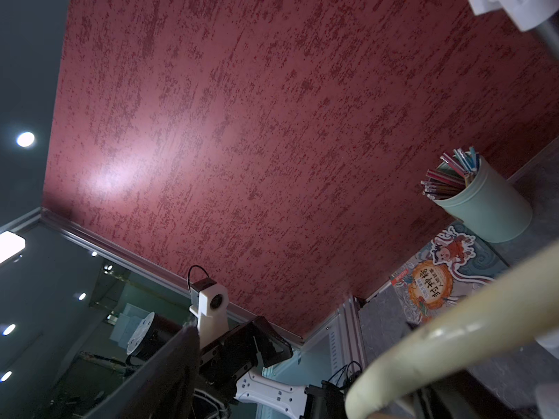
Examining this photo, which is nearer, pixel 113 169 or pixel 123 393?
pixel 123 393

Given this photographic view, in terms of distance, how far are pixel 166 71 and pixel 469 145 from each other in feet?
2.269

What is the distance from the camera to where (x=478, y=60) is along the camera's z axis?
1.415 feet

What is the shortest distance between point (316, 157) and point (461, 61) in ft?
1.117

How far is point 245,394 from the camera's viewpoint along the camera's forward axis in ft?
1.826

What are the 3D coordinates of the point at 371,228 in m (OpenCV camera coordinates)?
(0.259, 0.049, 0.641)

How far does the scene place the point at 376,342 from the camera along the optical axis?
1.951 ft

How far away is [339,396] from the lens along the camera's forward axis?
501mm

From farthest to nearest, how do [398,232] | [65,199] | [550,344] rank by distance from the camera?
[65,199] → [398,232] → [550,344]

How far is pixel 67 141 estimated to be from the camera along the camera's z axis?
62.8 centimetres

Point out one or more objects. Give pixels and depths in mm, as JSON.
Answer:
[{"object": "book", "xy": [437, 276], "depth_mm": 520}]

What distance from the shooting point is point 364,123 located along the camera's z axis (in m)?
0.514

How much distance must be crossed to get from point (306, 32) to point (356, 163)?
27.8 centimetres

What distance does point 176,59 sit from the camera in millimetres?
505

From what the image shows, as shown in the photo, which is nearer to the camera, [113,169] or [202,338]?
[202,338]

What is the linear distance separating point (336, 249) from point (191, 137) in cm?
48.3

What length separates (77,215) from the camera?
0.744 m

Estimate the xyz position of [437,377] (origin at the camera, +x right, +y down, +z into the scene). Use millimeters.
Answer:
(44, 43, 62)
